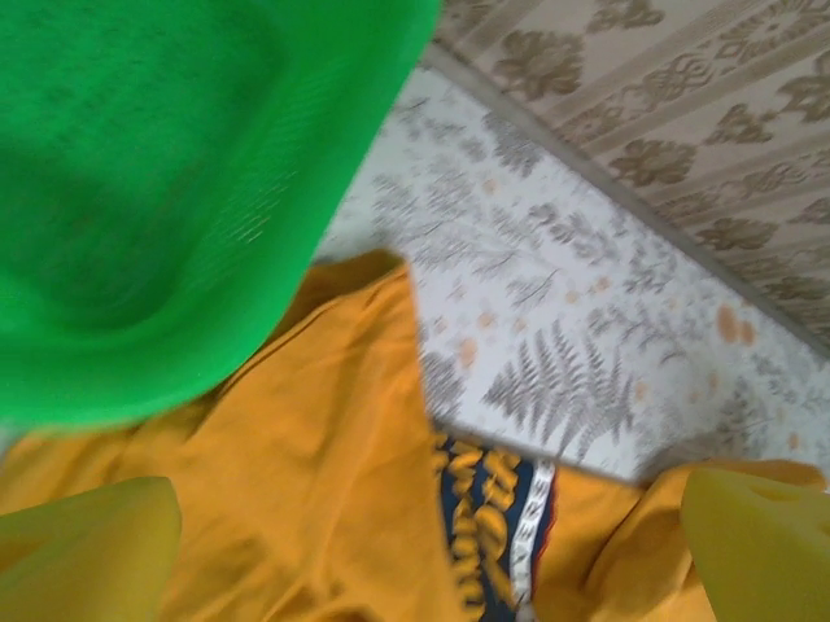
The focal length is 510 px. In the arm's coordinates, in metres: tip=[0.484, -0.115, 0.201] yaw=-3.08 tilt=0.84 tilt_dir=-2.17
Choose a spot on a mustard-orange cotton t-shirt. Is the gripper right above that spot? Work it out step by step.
Mustard-orange cotton t-shirt: at (311, 480)
Where the gripper would land: (233, 445)
Error right in the picture ≈ 0.035 m
Error up in the picture ≈ -0.016 m
Picture right, in the arm's axes = (cos(yaw), sin(yaw)) = (cos(-3.08), sin(-3.08)) = (-0.998, -0.062)
Picture up, in the arm's axes = (-sin(yaw), cos(yaw)) = (0.062, -0.998)
Move = error right · picture right + error up · picture up = 0.035 · (-0.998, -0.062) + (-0.016) · (0.062, -0.998) = (-0.036, 0.014) m
Target = tip + move = (0.484, -0.115) + (-0.036, 0.014) = (0.448, -0.101) m
Distance to move = √((-0.036)² + 0.014²) = 0.039 m
Lined up (within 0.02 m)? 0.039 ≥ 0.02, so no
